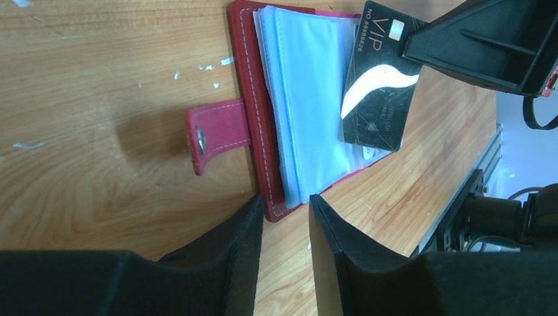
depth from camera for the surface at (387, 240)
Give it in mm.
Roughly 261mm
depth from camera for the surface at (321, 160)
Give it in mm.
Roughly 170mm
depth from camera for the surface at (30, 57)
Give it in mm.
Roughly 88mm
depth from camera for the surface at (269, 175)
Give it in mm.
Roughly 148mm
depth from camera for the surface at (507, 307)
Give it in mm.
Roughly 30mm
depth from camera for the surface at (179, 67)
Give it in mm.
Roughly 120mm
